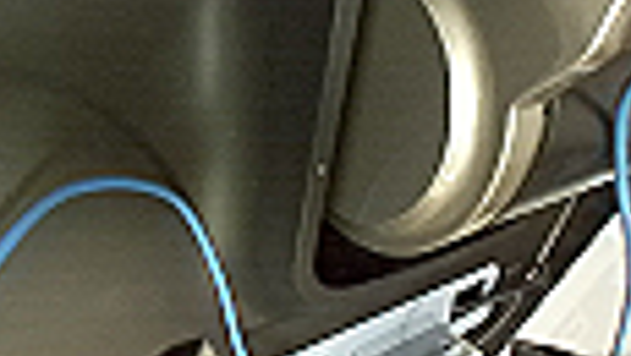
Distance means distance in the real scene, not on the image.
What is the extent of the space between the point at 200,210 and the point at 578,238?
884 millimetres

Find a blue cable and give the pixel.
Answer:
[161,194]

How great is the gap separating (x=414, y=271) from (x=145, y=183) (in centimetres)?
15.9

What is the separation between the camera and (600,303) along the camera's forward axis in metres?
0.863

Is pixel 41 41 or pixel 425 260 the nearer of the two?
pixel 41 41

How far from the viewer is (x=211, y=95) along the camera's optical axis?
183 mm

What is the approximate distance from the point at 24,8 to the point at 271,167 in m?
0.100

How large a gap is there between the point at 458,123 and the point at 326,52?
50 mm

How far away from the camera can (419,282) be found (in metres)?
0.329

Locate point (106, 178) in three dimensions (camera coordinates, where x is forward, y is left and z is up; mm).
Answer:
(155, 68, 0)

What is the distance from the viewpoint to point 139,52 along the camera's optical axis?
0.535 ft

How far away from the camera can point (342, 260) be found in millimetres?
258

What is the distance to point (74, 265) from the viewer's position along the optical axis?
0.174 m

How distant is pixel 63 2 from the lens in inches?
5.66

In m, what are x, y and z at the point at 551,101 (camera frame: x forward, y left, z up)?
(0.151, -0.069, 0.023)

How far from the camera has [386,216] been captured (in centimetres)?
18.2

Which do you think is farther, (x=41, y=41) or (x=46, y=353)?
(x=46, y=353)

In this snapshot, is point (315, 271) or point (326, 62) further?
point (315, 271)
